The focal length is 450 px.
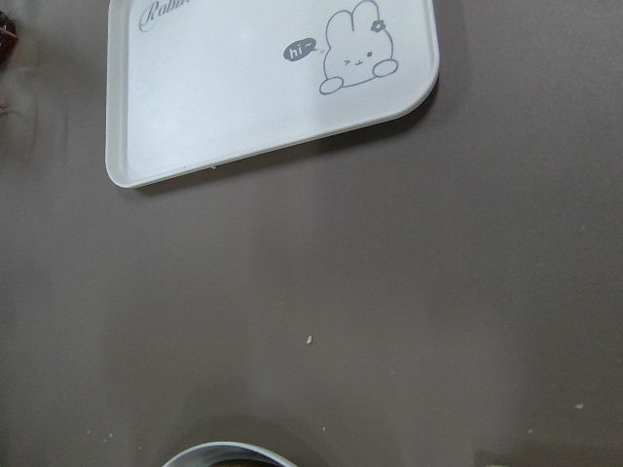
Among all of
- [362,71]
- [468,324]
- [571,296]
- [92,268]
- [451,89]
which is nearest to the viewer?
[571,296]

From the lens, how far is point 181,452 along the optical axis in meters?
0.35

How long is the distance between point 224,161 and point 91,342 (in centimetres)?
21.6

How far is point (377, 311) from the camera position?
0.29m

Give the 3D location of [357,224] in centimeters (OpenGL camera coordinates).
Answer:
(3.1, 0.5, -31.0)

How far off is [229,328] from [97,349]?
15.1 centimetres

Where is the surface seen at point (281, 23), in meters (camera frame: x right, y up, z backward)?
(-0.025, 0.167, -0.362)

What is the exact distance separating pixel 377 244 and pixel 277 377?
119 millimetres

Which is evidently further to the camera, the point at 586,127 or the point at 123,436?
the point at 123,436

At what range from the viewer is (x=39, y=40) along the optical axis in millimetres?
527

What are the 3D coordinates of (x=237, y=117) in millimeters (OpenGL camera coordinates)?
(-62, 94, -370)

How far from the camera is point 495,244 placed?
10.53 inches

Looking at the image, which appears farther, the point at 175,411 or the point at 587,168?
the point at 175,411

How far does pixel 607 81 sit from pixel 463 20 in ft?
0.31

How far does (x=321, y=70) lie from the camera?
0.34 meters

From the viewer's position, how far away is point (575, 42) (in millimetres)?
262

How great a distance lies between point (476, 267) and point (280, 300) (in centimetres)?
13.9

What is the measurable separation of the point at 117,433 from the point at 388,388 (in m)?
0.25

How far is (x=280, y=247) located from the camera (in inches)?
13.23

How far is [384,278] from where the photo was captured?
0.30m

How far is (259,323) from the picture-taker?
33.6cm

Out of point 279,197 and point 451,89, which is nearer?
point 451,89

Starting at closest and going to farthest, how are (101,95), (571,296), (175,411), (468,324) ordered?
(571,296)
(468,324)
(175,411)
(101,95)
